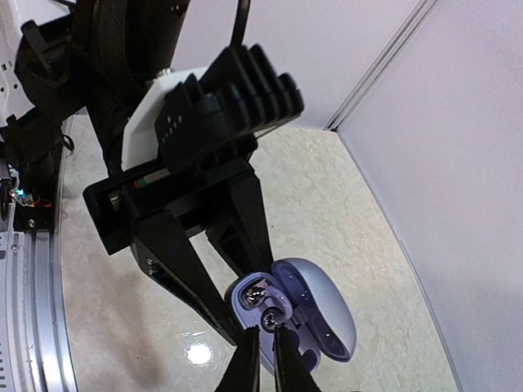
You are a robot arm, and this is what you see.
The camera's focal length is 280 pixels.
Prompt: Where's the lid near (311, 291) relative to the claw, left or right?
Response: Right

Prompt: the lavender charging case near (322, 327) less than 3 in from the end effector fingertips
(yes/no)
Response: Yes

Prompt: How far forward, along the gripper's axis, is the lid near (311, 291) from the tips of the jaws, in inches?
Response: 1.0 in

